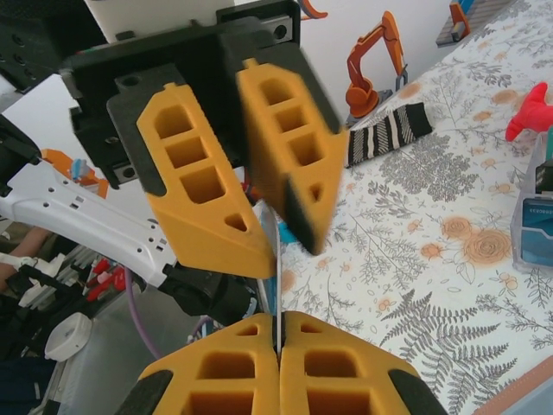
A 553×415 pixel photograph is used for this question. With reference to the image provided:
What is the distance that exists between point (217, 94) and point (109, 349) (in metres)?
0.716

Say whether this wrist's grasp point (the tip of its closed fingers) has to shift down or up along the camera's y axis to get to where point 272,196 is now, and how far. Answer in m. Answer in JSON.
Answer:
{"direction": "up", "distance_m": 0.038}

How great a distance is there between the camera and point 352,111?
0.726 m

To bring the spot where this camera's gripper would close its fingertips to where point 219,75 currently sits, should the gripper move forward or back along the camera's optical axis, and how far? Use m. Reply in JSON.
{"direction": "forward", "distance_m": 0.040}

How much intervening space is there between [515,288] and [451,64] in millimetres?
436

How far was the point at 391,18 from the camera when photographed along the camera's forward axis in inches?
25.41

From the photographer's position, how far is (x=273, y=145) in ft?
0.350

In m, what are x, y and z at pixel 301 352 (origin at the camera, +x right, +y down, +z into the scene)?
(0.005, 0.030, 0.070)

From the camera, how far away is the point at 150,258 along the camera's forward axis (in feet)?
1.330

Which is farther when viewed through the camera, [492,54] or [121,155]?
[492,54]

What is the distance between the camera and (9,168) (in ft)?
1.193

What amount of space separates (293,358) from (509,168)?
16.77 inches

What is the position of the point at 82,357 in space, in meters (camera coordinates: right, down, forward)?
(-0.425, 0.328, 0.735)

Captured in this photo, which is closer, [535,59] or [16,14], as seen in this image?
[16,14]

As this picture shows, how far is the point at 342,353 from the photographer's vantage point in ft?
0.232

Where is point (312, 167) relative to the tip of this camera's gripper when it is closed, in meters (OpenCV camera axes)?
(0.010, -0.046, 0.011)

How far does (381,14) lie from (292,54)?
0.631m

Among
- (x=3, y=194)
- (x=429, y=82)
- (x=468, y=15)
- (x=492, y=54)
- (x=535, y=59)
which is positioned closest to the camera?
(x=3, y=194)

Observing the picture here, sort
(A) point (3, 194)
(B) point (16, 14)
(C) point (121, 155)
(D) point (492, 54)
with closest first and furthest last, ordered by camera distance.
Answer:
(C) point (121, 155) → (B) point (16, 14) → (A) point (3, 194) → (D) point (492, 54)

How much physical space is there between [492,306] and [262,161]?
0.979ft

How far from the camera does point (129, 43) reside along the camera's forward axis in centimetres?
11.7

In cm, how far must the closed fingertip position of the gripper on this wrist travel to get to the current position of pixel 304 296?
37.9

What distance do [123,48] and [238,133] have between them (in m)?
0.051

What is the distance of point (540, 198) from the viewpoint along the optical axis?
0.294m

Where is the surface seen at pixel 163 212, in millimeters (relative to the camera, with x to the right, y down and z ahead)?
(-31, 1, 94)

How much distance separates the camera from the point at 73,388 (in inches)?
26.74

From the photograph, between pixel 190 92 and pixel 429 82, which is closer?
pixel 190 92
